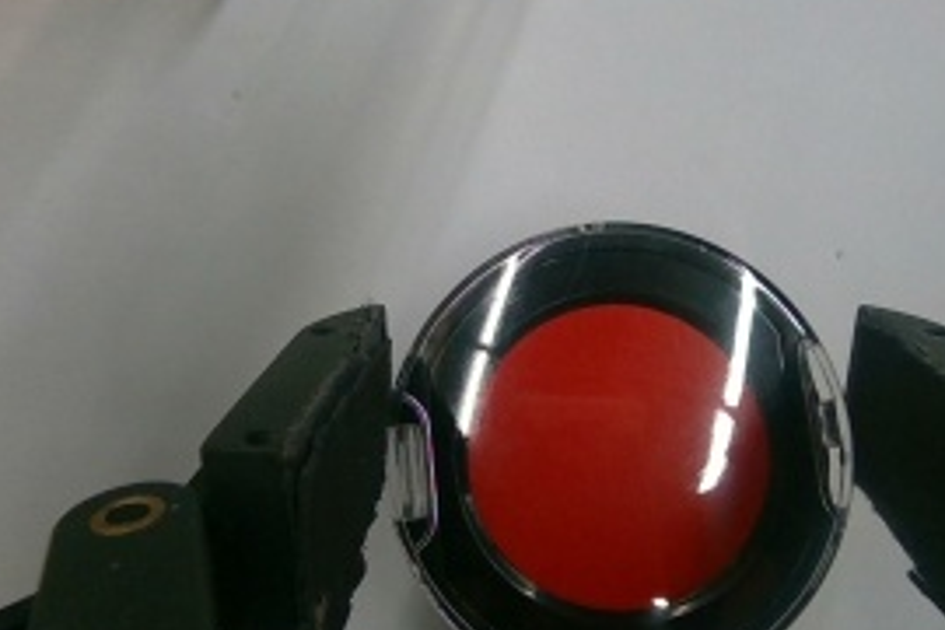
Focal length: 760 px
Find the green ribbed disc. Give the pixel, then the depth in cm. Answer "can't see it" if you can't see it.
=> can't see it
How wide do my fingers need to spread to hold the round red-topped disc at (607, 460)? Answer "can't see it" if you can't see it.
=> Roughly 3cm.
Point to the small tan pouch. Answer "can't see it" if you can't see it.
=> can't see it
